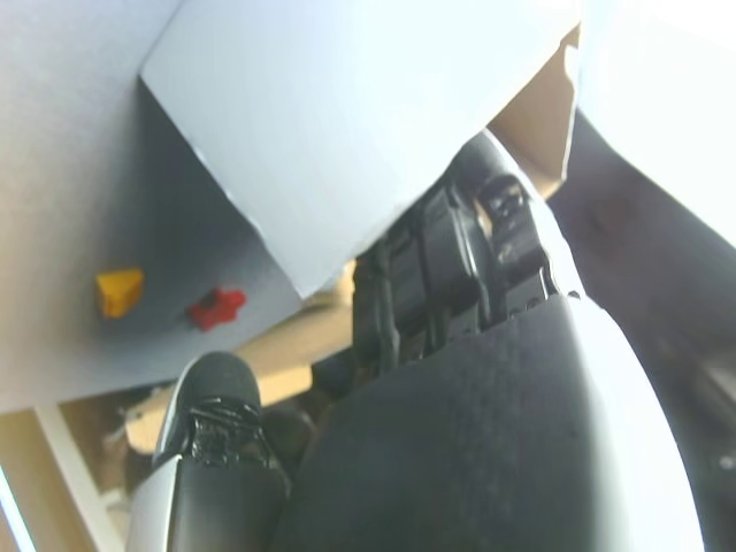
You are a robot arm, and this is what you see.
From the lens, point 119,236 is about 27.6 cm away.
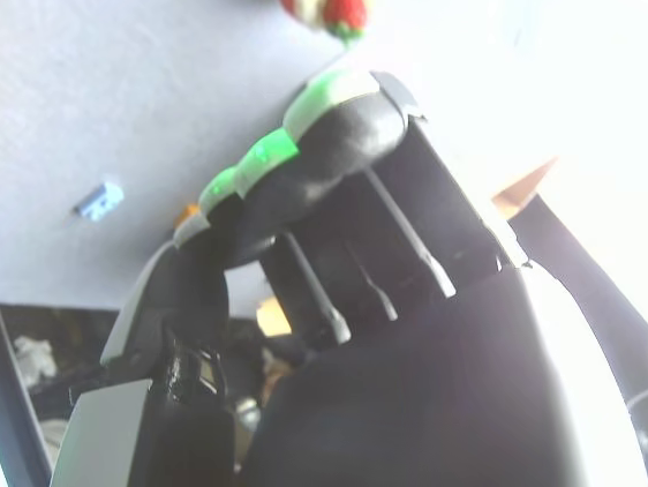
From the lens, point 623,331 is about 54.8 cm away.
